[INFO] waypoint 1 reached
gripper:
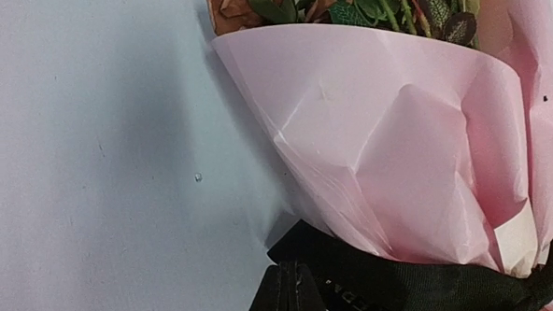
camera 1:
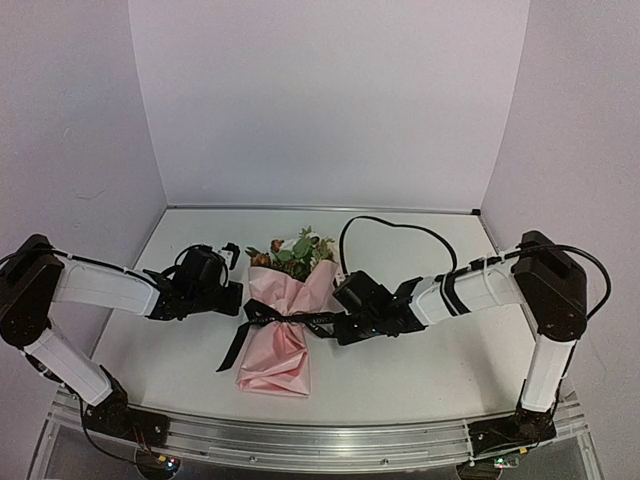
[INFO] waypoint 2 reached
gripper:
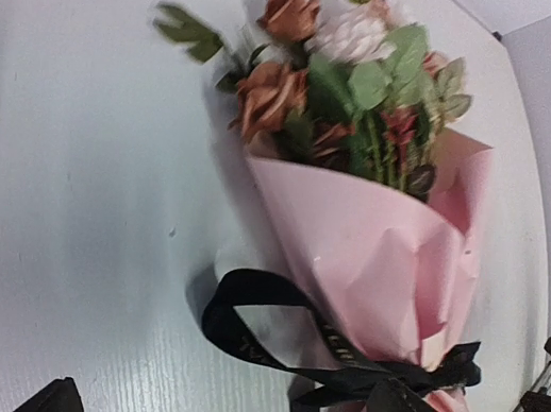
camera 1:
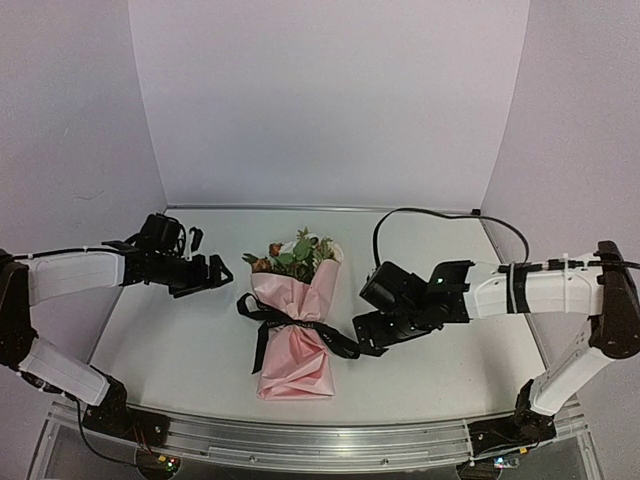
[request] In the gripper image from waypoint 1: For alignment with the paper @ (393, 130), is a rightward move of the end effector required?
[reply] Yes
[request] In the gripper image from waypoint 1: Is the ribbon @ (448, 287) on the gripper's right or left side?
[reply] right
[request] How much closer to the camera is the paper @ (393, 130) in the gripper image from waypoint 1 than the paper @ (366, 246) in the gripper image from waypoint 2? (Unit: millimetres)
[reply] 65
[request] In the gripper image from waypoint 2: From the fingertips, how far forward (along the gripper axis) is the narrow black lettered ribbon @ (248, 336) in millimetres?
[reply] 87
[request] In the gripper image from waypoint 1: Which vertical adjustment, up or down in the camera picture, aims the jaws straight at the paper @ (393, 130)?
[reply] up
